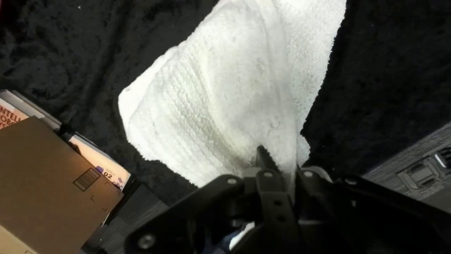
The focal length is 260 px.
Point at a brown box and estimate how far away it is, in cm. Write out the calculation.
Location: (56, 176)
Endpoints: (7, 230), (73, 149)
Apparent size = √((73 - 7)² + (230 - 149)²) = 104 px
True size ≈ 26.3 cm
Distance = focal length · true size / apparent size = 260 · 26.3 / 104 = 65.8 cm
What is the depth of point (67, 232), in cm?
60.0
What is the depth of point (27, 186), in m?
0.59
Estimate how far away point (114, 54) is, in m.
0.25
